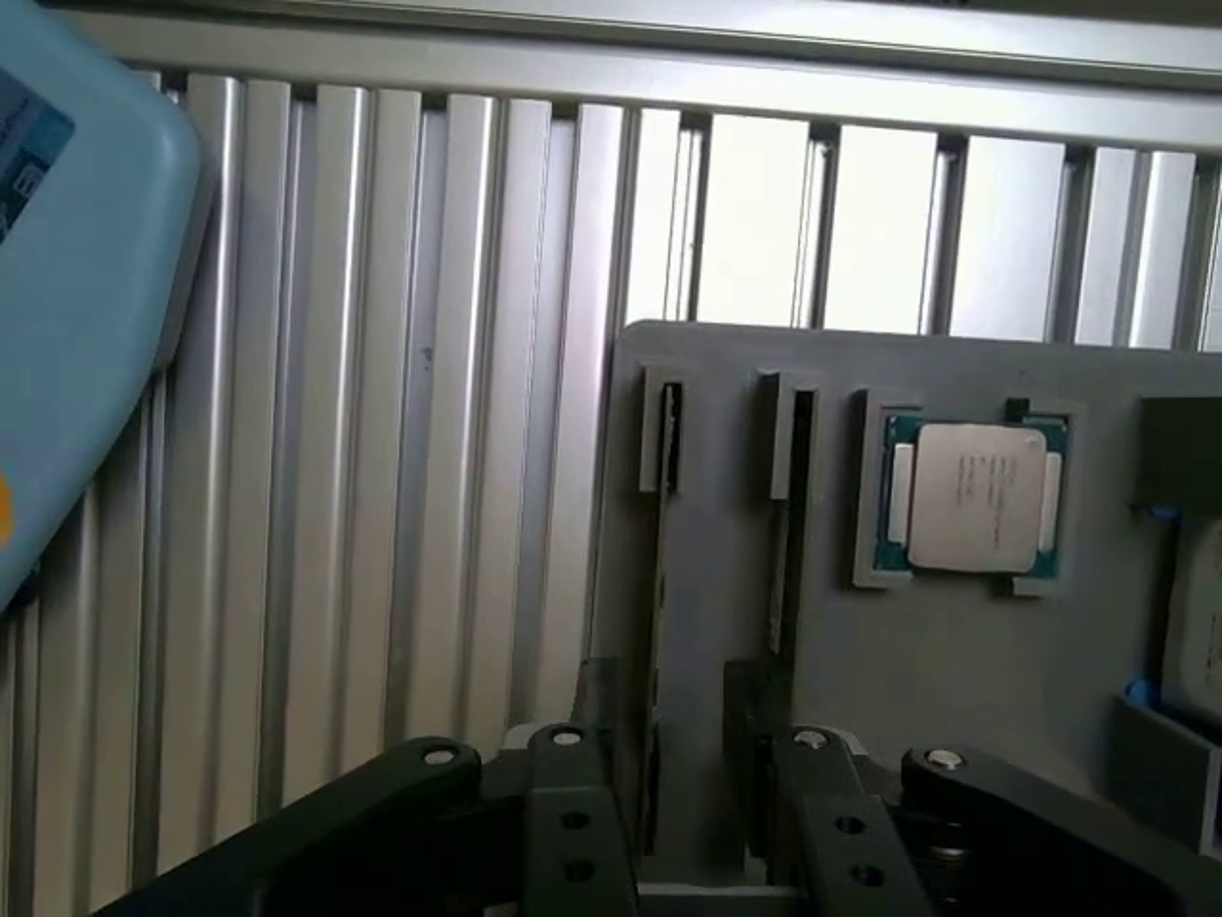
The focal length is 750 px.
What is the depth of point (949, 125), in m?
0.229
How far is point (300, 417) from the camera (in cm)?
23.7
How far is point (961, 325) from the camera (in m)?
0.232
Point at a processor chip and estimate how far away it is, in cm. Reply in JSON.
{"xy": [978, 476], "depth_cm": 21.3}
